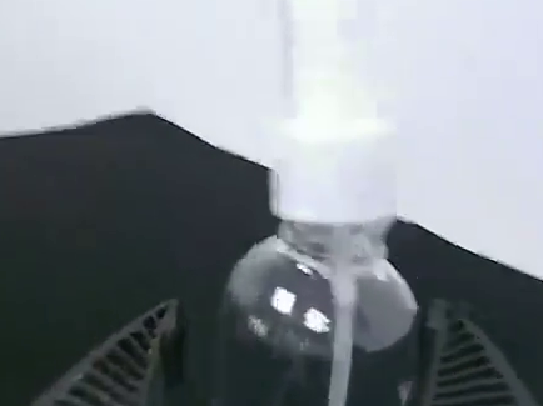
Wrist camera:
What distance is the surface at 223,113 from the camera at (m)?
0.473 meters
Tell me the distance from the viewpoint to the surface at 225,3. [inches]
17.2 inches
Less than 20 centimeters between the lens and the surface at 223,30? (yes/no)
no
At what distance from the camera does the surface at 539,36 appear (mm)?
324 millimeters
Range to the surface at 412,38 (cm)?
36.4 centimeters
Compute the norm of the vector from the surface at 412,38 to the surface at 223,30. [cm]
15.4 centimeters
